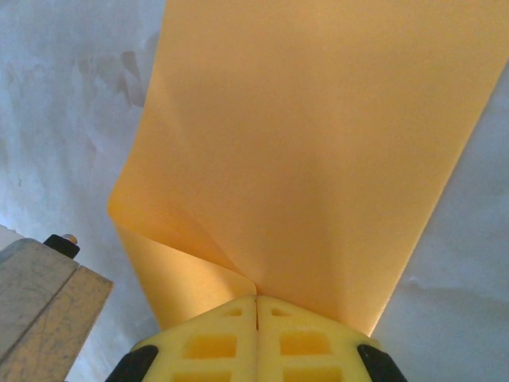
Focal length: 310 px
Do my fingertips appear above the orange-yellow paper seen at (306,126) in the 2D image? No.
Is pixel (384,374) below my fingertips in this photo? Yes.
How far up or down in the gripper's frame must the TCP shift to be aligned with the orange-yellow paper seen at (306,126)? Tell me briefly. The gripper should go 2.1 inches up.
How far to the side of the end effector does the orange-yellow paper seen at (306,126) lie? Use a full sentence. The left/right gap between the gripper fingers and the orange-yellow paper seen at (306,126) measures 0.5 inches right.
